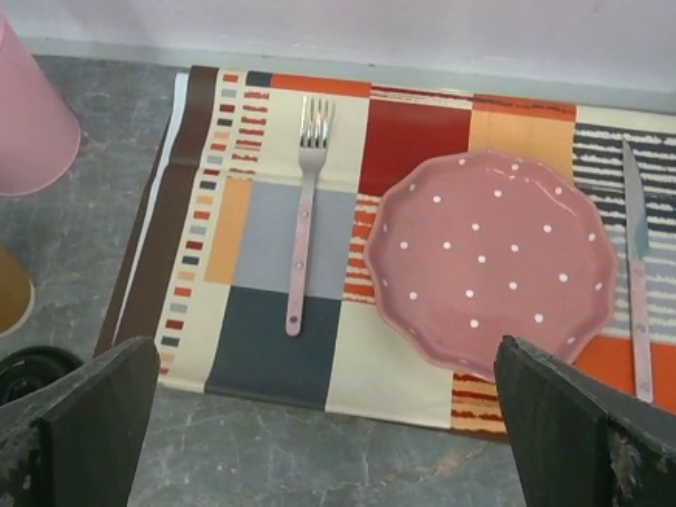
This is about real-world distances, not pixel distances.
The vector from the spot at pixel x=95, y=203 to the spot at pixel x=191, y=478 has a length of 9.9 inches.
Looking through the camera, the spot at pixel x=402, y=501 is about 16.8 inches away.
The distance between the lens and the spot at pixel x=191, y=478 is 17.2 inches.
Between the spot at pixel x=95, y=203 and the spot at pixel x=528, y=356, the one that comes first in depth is the spot at pixel x=528, y=356.
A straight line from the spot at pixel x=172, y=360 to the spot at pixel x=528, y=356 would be 15.2 inches long.
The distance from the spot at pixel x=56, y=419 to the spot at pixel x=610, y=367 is 17.7 inches.
